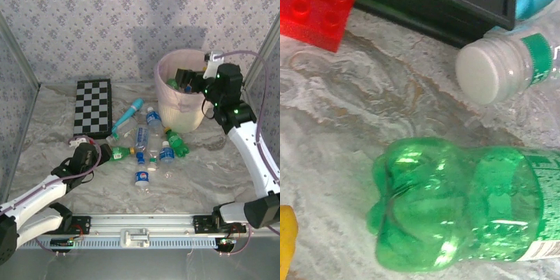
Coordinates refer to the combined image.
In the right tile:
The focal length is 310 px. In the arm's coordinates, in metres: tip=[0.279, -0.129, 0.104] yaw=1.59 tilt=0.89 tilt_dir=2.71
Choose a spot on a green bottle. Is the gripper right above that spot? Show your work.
Green bottle: pixel (479, 208)
Where the gripper would land: (401, 218)
Gap right in the image ≈ 0.035 m
Gap up in the image ≈ 0.004 m
Image right, in the arm's axes = (cos(yaw), sin(yaw)) = (cos(1.59), sin(1.59)) = (-0.019, 1.000)
Image up, in the arm's axes = (-sin(yaw), cos(yaw)) = (-1.000, -0.019)
Move = gap right × image right + gap up × image up = 0.035 × (-0.019, 1.000) + 0.004 × (-1.000, -0.019) = (-0.005, 0.035) m
Target = tip + move = (0.279, -0.129) + (-0.005, 0.035) = (0.274, -0.094) m
Distance to move = √((-0.005)² + 0.035²) = 0.035 m
Lined up (within 0.02 m)? 0.035 ≥ 0.02, so no
